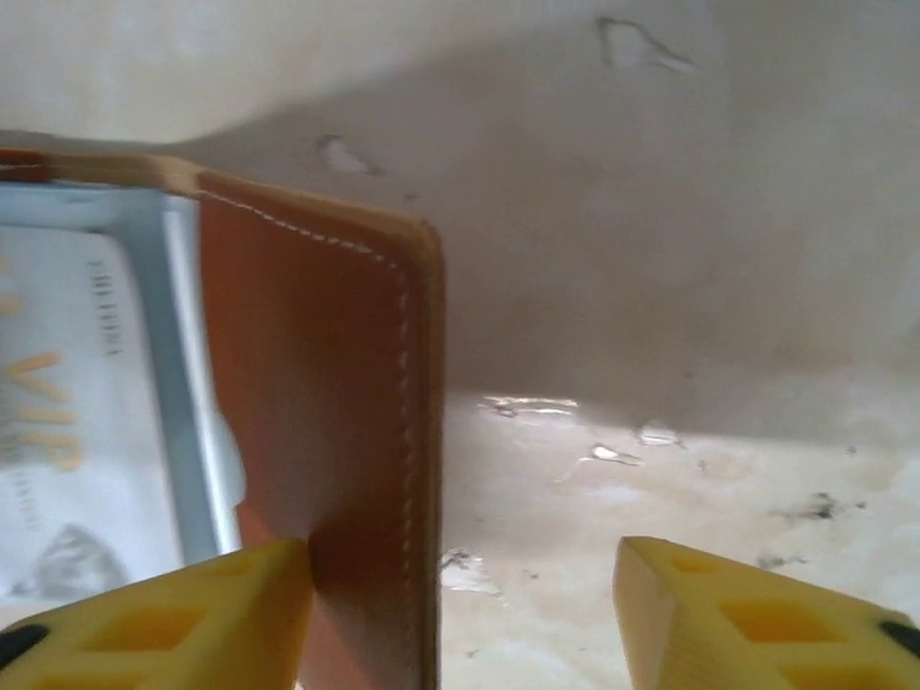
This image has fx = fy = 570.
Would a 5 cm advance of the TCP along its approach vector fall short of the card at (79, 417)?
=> nope
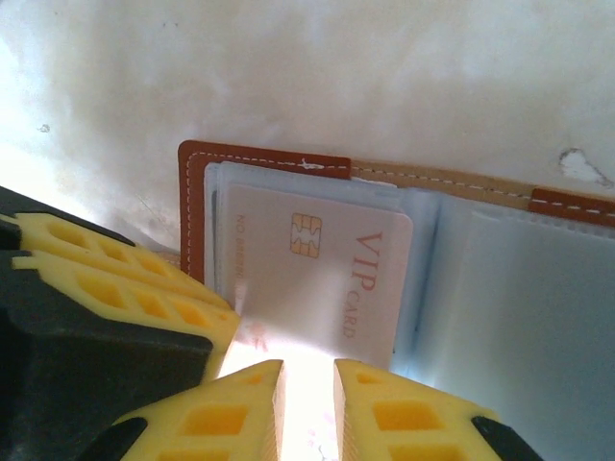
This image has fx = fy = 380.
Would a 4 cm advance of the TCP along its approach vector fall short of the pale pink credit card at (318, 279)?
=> nope
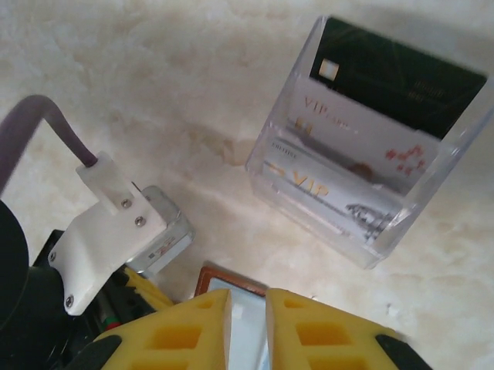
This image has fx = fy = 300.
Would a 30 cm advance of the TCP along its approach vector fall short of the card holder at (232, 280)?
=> nope
